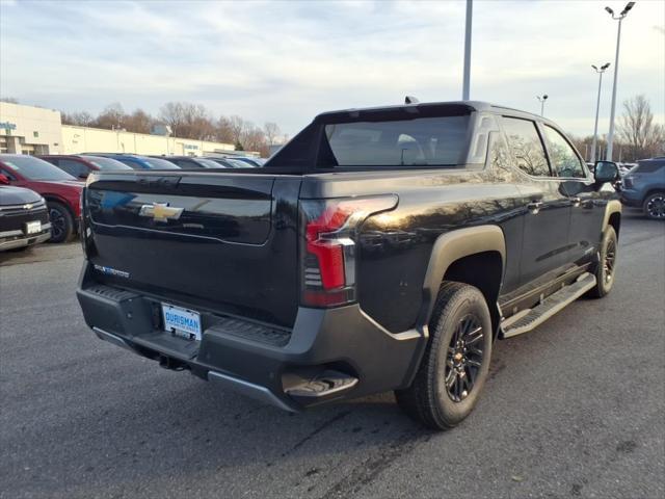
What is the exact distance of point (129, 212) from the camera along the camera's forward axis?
2.97 m

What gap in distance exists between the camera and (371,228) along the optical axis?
92.7 inches

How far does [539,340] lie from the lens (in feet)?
15.0

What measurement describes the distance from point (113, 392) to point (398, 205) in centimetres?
241

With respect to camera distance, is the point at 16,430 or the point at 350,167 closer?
the point at 16,430

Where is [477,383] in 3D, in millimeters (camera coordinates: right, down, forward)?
(894, 824, 3250)

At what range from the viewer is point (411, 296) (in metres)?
2.59

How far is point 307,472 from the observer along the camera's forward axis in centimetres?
269

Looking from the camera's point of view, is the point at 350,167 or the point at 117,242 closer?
the point at 117,242

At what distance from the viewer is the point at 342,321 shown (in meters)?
2.28

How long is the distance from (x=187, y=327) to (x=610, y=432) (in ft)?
8.07

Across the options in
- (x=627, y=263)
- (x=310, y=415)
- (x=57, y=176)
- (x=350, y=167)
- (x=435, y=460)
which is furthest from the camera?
(x=57, y=176)

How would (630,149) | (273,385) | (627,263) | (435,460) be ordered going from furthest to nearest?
(630,149)
(627,263)
(435,460)
(273,385)

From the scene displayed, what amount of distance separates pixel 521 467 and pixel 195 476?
5.43ft

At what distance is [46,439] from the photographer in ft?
9.82

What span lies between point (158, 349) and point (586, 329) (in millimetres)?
3890

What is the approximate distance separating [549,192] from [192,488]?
3151mm

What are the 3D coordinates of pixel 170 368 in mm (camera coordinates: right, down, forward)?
(-892, 657, 2908)

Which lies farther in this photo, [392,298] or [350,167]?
[350,167]

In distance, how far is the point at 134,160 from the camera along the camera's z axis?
16094 millimetres

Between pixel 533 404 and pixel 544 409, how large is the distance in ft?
0.25

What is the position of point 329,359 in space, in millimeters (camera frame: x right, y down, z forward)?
(-11, 478, 2297)

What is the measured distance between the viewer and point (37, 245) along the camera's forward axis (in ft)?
31.4
